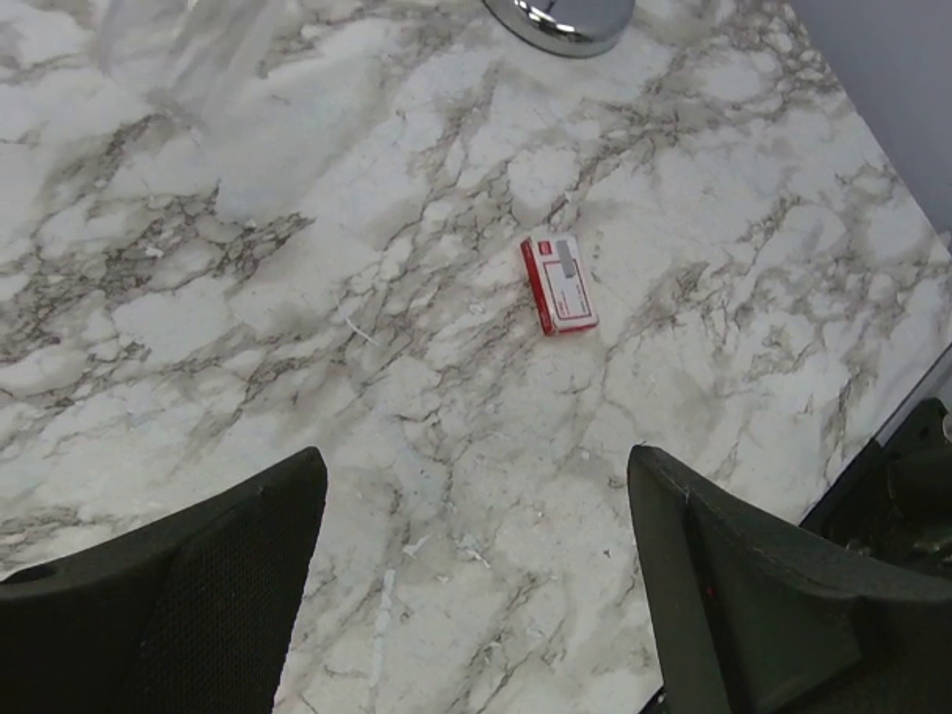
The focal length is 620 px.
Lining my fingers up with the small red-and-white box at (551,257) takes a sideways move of 4.1cm to the right.
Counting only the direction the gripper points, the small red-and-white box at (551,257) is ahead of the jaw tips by 25.7cm.
